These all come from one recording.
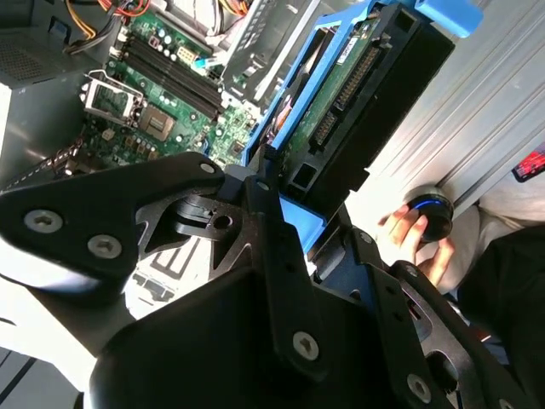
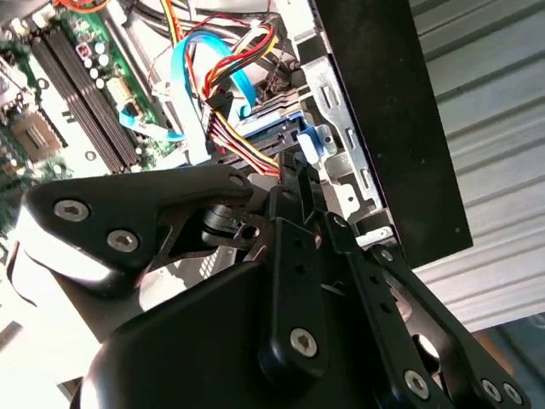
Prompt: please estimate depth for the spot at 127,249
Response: 71 millimeters

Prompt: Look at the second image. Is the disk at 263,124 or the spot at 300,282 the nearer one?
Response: the spot at 300,282

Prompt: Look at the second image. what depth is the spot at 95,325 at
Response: 65 millimeters

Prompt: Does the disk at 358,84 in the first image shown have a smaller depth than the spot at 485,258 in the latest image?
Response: yes

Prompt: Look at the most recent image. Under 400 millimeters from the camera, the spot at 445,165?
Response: yes

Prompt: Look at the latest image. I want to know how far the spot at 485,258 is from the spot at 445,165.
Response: 285 millimeters

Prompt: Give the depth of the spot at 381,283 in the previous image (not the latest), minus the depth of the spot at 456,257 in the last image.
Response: -286 millimeters

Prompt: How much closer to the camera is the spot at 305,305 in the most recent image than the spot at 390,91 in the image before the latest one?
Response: 41 millimeters

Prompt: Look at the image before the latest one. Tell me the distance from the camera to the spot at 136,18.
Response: 398 millimeters

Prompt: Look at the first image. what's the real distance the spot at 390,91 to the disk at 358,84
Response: 11 millimeters

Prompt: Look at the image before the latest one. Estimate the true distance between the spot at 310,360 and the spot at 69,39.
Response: 511 millimeters

